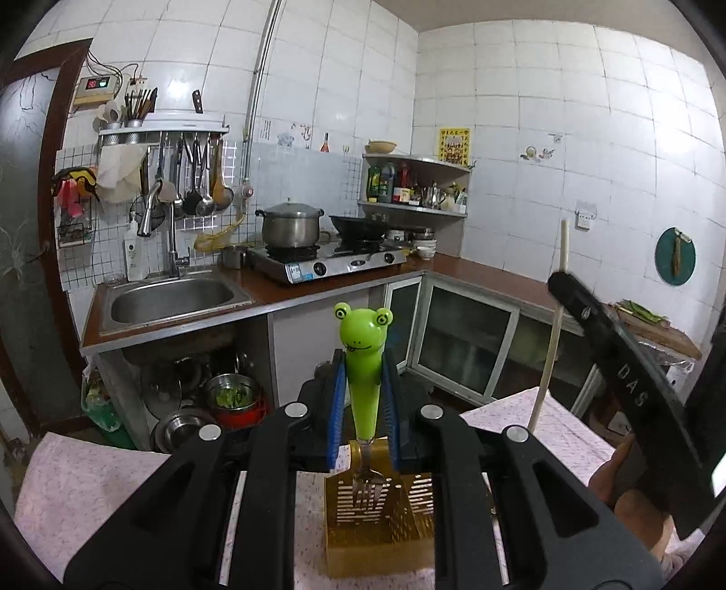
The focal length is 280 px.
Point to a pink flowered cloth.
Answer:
[91,490]

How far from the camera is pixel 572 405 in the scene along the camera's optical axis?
100.9cm

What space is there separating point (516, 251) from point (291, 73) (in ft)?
5.65

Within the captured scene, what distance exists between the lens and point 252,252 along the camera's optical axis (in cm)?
111.9

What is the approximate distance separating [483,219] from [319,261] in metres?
1.25

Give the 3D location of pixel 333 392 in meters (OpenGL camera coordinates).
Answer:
(-0.010, -0.034, -0.088)

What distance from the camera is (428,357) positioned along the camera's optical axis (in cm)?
158.7

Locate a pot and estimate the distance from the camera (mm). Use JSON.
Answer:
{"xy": [293, 227], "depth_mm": 1053}

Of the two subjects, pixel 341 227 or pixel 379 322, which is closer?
pixel 379 322

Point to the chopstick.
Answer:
(551,345)

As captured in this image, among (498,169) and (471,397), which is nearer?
(471,397)

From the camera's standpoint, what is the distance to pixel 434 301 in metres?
1.49

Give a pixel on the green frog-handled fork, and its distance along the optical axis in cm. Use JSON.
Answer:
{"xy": [364, 363], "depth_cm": 11.0}

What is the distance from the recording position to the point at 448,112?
1.72m

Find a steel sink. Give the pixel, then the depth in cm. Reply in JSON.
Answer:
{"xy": [170, 302], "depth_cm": 76.5}

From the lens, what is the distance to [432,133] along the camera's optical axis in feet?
6.07

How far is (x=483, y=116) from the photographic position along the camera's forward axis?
1.55 m

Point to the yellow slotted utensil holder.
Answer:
(377,531)

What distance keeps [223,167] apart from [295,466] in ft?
4.37

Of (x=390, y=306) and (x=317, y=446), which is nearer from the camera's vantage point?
(x=317, y=446)

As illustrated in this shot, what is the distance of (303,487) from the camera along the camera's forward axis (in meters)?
0.30

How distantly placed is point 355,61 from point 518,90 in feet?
3.63

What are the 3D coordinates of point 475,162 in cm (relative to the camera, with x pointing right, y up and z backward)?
(77.9, 87.7, -168.3)
